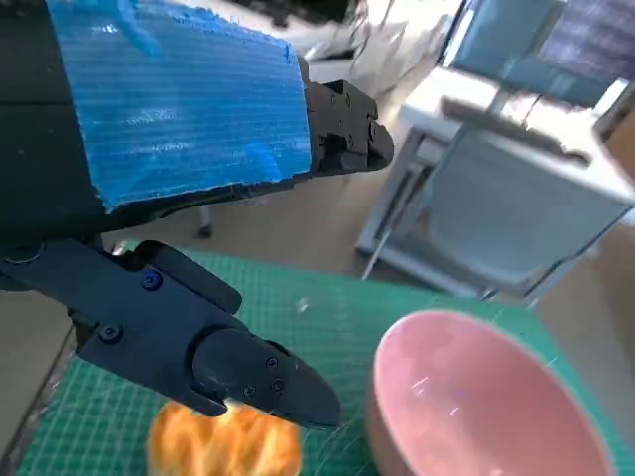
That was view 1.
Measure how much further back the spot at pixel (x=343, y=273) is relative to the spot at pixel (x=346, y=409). Approx. 112.6 centimeters
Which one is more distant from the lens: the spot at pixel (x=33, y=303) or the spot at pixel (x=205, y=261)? The spot at pixel (x=33, y=303)
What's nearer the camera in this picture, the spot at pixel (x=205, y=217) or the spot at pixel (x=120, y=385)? The spot at pixel (x=120, y=385)
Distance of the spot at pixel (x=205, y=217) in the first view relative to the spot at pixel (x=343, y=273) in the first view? Approx. 55.0 centimeters
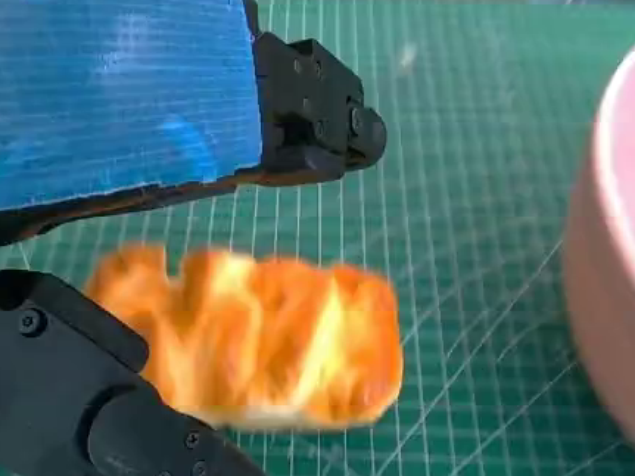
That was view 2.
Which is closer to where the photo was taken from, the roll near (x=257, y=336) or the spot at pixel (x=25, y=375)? The spot at pixel (x=25, y=375)
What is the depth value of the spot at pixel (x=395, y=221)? Approx. 26.0 centimeters
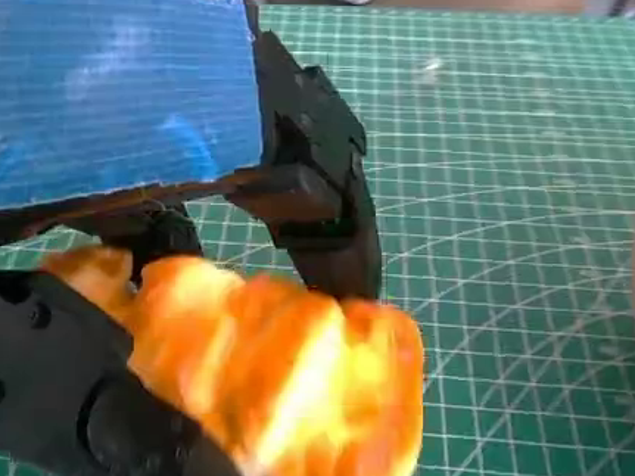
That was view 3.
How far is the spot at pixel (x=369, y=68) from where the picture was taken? Approx. 28.6 centimeters
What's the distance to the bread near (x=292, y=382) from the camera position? Approx. 12.5 centimeters
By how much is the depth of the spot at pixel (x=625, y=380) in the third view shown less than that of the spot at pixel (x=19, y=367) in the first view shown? 66.2 centimeters
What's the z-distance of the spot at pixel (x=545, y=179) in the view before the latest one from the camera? Approx. 28.1 centimeters
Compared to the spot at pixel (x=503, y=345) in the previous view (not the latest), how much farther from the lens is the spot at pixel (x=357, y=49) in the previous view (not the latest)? Approx. 9.0 centimeters
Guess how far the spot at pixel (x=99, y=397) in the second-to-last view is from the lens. Approx. 9.0 centimeters
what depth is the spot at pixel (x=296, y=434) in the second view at Approx. 20.4 centimeters
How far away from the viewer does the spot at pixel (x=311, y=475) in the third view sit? Approx. 12.5 centimeters
